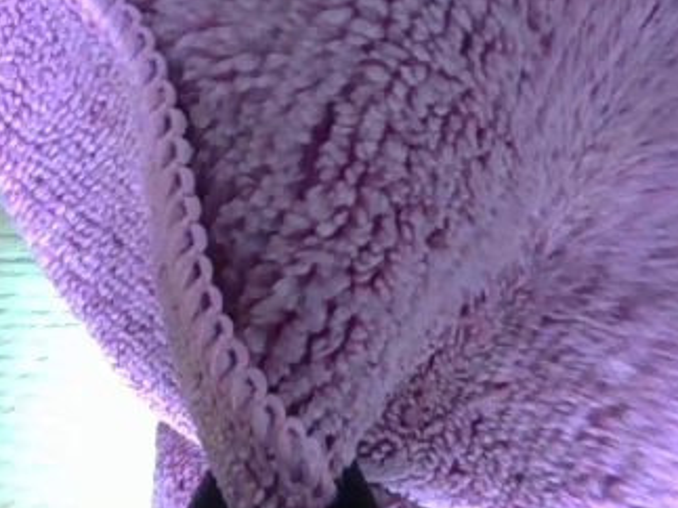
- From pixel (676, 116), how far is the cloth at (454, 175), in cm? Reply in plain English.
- I'd say 3.9 cm.
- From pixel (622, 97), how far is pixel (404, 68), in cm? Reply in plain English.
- I'd say 3.7 cm.
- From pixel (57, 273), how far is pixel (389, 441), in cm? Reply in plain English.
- I'd say 6.6 cm.
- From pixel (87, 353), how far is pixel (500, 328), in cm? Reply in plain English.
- I'd say 7.8 cm.
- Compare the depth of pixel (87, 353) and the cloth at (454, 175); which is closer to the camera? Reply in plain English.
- The cloth at (454, 175) is nearer the lens.
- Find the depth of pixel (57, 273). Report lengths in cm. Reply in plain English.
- About 12.0 cm from the camera.
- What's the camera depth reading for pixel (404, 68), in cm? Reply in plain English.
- Its depth is about 10.6 cm.
